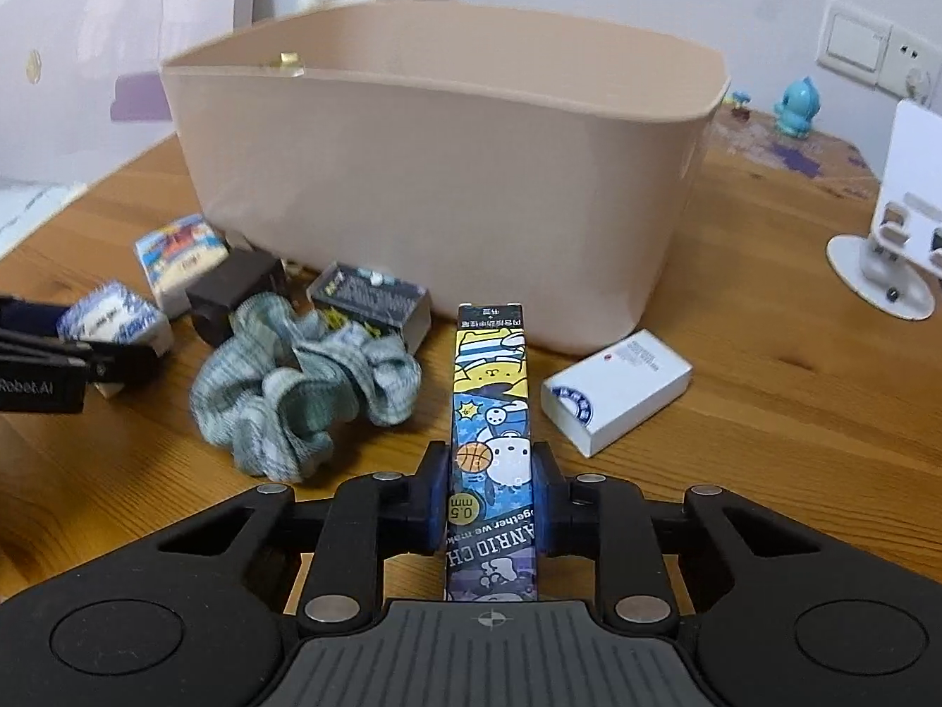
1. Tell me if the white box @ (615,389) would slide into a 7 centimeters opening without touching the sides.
Yes
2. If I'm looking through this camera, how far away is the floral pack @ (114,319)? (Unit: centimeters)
20.6 centimeters
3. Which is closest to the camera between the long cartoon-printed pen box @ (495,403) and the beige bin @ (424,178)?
The long cartoon-printed pen box
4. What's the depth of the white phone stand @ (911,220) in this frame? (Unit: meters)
0.234 meters
